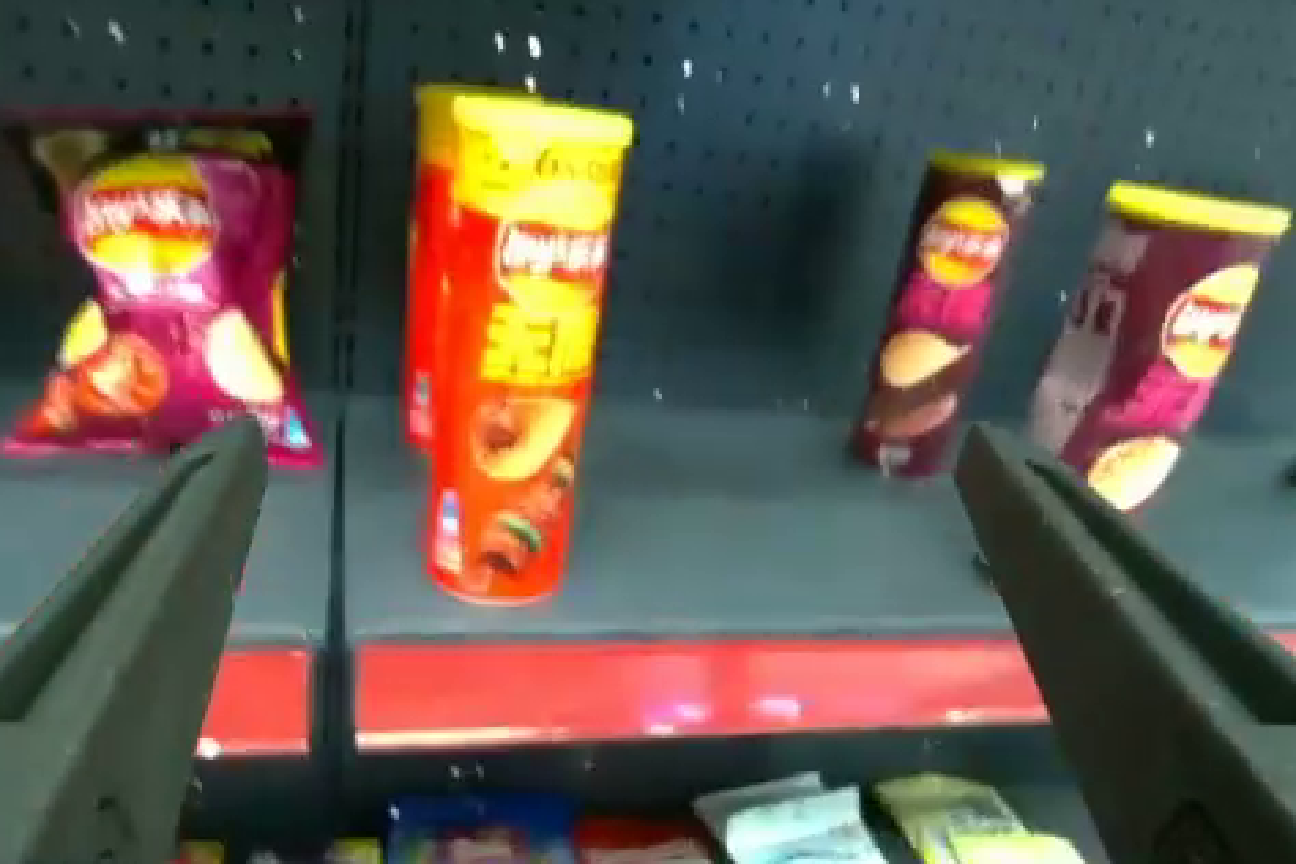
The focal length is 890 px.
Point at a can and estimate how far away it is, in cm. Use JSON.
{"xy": [537, 149], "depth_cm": 33.4}
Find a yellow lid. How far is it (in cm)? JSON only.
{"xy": [1157, 203], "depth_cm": 41.6}
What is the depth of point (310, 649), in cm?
36.0
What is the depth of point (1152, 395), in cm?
42.8
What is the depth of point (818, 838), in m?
0.793
